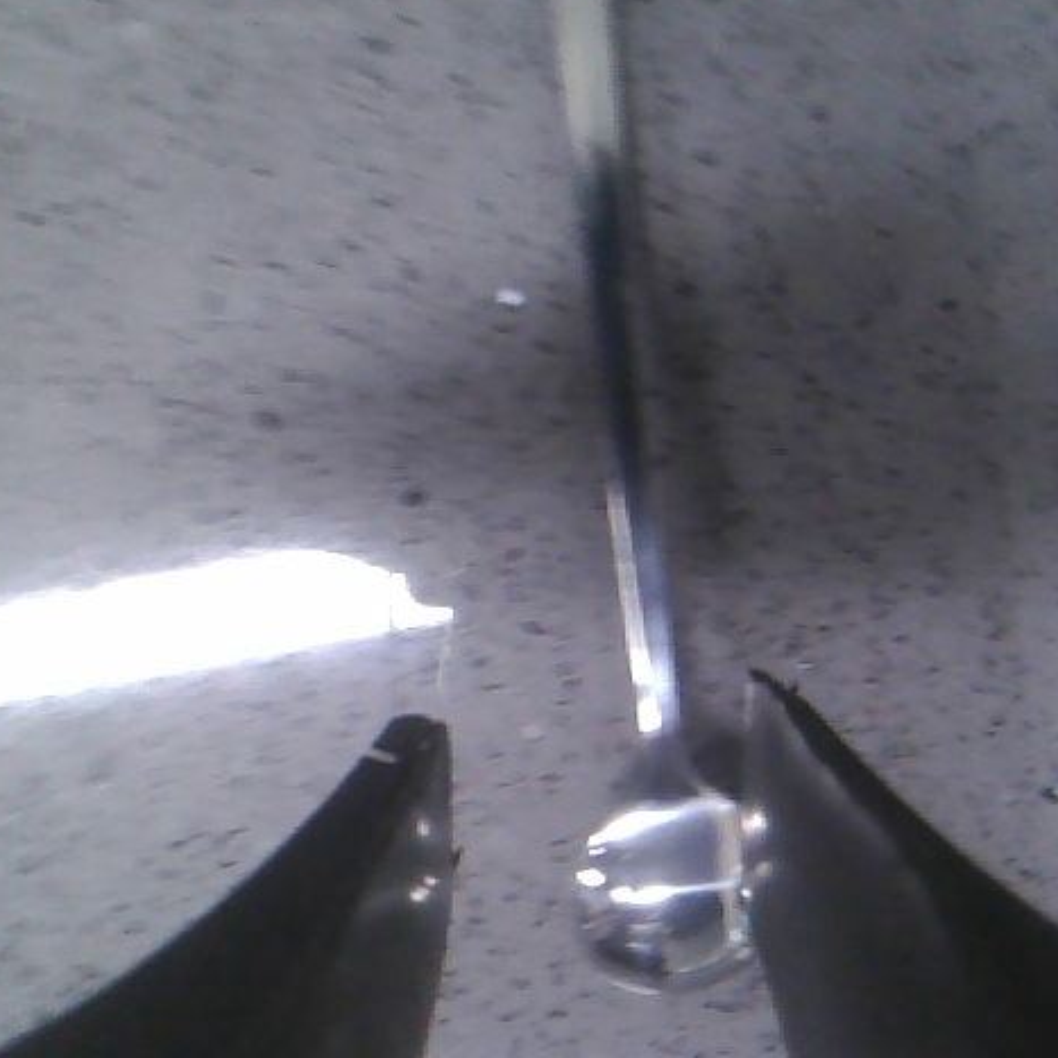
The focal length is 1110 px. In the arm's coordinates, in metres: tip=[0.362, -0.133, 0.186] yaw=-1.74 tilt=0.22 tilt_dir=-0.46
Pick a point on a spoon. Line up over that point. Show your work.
Spoon: pixel (658, 882)
Spot straight below the gripper: (577, 612)
Gap right in the image ~ 0.013 m
Gap up in the image ~ -0.051 m
Image right, in the arm's axes = (cos(yaw), sin(yaw)) = (cos(-1.74), sin(-1.74)) = (-0.168, -0.986)
Image up, in the arm's axes = (-sin(yaw), cos(yaw)) = (0.986, -0.168)
Move = gap right * image right + gap up * image up = 0.013 * (-0.168, -0.986) + (-0.051) * (0.986, -0.168) = (-0.052, -0.004) m
New position = tip + move = (0.362, -0.133) + (-0.052, -0.004) = (0.310, -0.137) m
Distance to move = sqrt((-0.052)**2 + (-0.004)**2) = 0.052 m
Already lined up (within 0.02 m)? 0.052 >= 0.02, so no
